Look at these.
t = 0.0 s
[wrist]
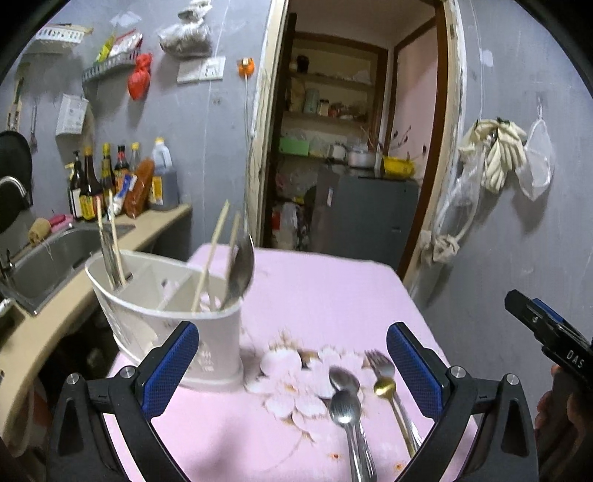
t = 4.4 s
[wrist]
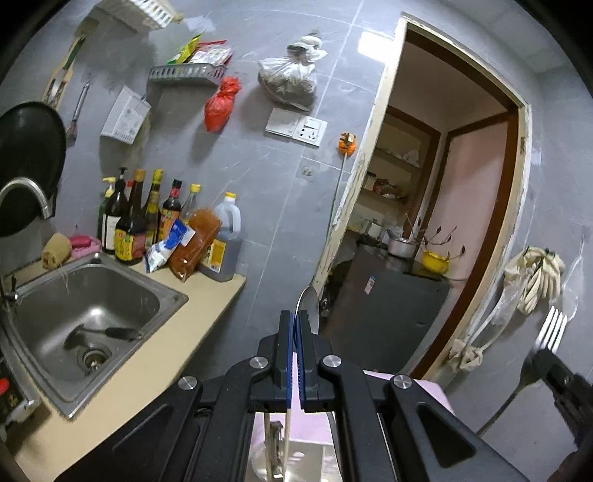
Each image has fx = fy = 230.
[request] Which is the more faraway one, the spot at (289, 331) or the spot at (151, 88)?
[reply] The spot at (151, 88).
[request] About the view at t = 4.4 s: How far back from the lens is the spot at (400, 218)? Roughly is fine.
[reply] ~193 cm.
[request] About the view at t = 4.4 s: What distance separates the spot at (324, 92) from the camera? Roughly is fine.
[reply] ~57 cm.
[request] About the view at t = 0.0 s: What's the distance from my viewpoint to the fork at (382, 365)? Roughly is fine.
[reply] ~28 cm.
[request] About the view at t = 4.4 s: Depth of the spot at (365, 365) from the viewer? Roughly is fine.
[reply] ~128 cm.
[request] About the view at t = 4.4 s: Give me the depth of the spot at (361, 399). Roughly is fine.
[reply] ~6 cm.
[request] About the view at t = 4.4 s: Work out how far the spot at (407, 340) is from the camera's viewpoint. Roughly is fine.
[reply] ~122 cm.
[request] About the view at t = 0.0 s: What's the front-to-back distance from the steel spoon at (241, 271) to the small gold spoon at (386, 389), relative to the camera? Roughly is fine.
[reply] ~5 cm.
